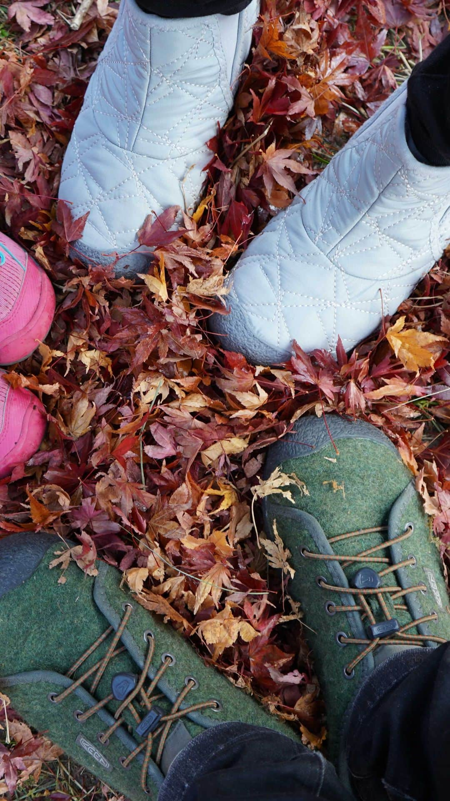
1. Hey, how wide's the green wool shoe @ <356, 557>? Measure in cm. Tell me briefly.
Maybe 9.8 centimetres.
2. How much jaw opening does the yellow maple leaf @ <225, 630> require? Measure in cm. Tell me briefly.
Just about 3.6 centimetres.
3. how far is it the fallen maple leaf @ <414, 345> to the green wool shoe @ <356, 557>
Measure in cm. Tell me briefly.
Straight line: 15.0 centimetres.
